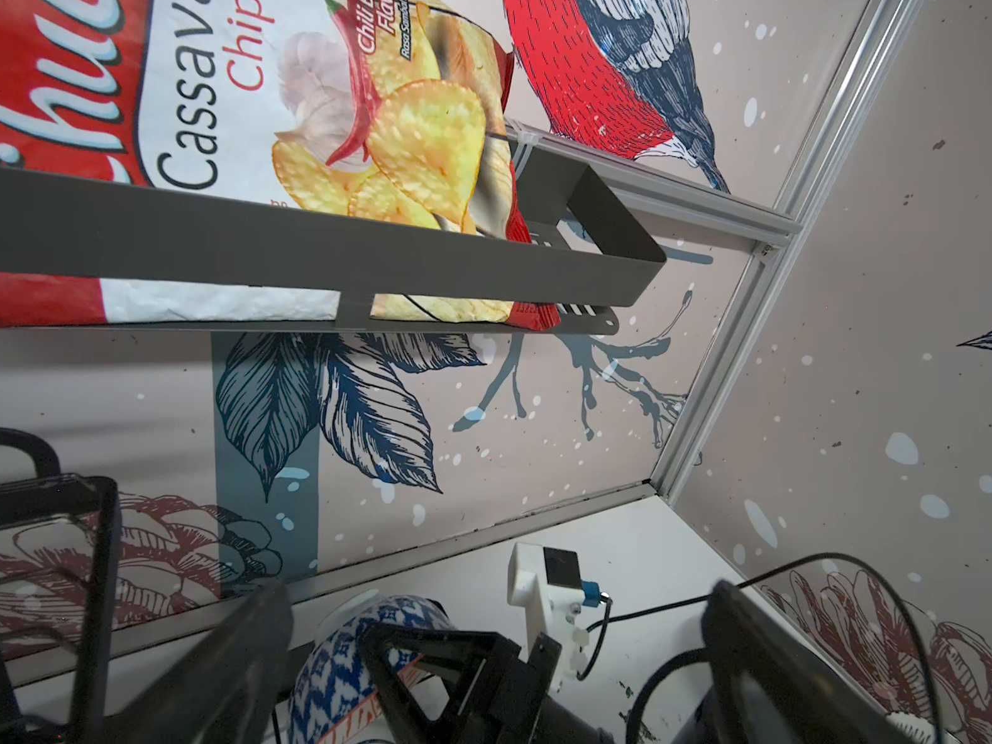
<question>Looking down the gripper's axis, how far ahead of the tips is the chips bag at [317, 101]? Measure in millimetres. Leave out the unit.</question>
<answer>159</answer>
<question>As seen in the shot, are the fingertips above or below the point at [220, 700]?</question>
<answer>above</answer>
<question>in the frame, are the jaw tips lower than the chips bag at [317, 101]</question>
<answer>yes</answer>
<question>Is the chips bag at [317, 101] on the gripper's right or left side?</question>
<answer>left</answer>
